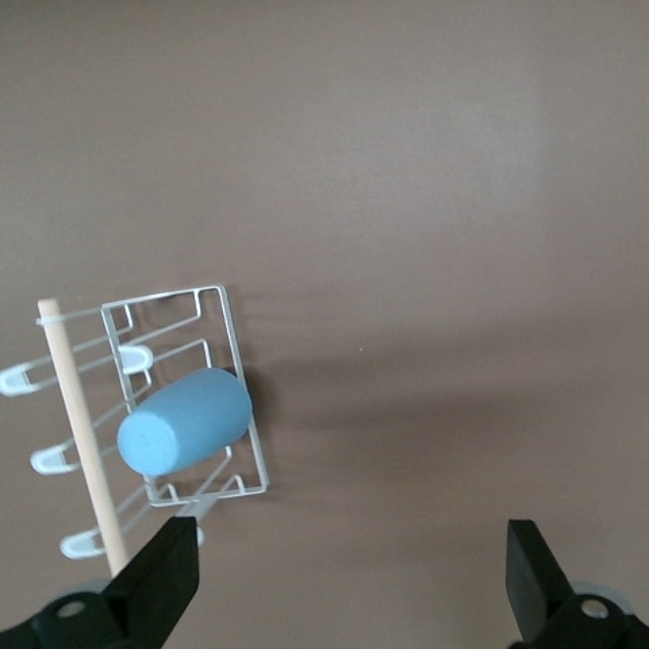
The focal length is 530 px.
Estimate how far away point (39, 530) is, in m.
0.603
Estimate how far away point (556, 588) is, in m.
0.114
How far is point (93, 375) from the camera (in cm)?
56.3
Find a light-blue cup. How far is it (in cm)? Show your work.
Pixel: (196, 415)
Edge pixels: (165, 387), (203, 459)
Size in the image = √((203 - 165)² + (459 - 387)²) = 81 px
Physical size ≈ 6.9 cm
Distance = focal length × physical size / size in the image = 530 × 6.9 / 81 = 45.1 cm
